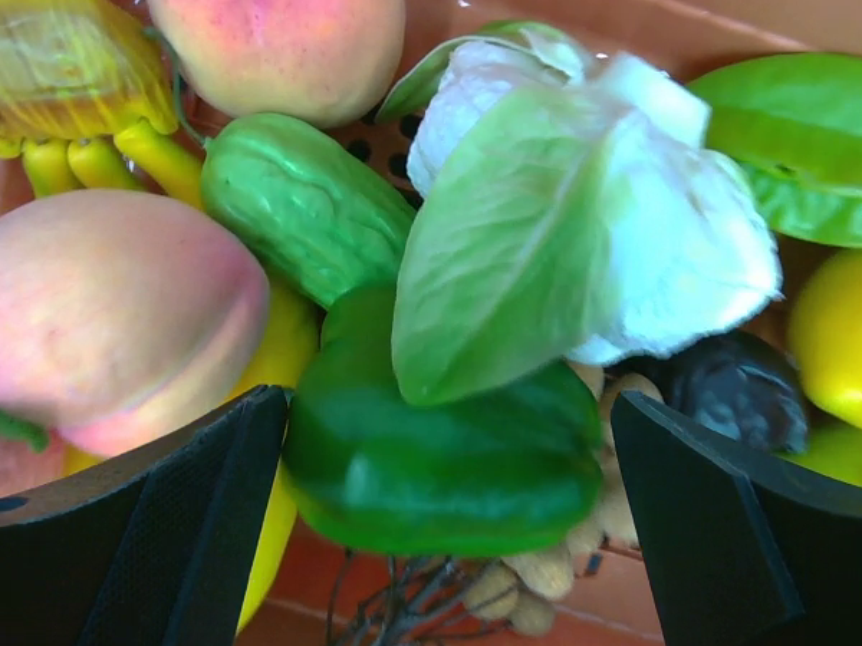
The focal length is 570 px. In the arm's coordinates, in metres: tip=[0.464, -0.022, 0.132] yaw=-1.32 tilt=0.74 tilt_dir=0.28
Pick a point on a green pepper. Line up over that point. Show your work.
Green pepper: pixel (490, 474)
Going straight down, the gripper lands at: (448, 399)
Error right in the image ≈ 0.011 m
Error up in the image ≈ -0.015 m
Image right, in the arm's axes = (cos(yaw), sin(yaw)) = (cos(-1.32), sin(-1.32)) = (0.248, -0.969)
Image up, in the arm's axes = (-sin(yaw), cos(yaw)) = (0.969, 0.248)
Move = error right × image right + error up × image up = 0.011 × (0.248, -0.969) + (-0.015) × (0.969, 0.248) = (-0.012, -0.014) m
New position = tip + move = (0.464, -0.022) + (-0.012, -0.014) = (0.452, -0.036) m
Length of the move = √((-0.012)² + (-0.014)²) = 0.018 m
Lined up already (within 0.02 m)? 0.018 < 0.02, so yes
